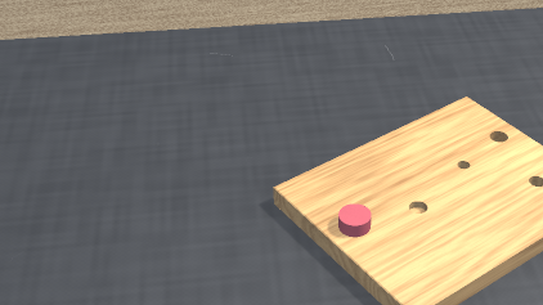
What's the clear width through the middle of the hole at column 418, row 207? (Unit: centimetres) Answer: 0.9
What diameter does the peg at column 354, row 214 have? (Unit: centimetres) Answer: 1.5
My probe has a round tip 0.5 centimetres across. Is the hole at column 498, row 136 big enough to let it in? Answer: Yep.
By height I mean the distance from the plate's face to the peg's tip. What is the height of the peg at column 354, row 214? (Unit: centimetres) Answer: 0.7
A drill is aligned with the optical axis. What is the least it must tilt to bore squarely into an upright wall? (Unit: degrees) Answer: 38
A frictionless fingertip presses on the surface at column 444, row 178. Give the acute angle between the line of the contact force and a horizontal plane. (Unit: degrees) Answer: 90
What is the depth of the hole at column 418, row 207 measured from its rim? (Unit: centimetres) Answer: 0.4
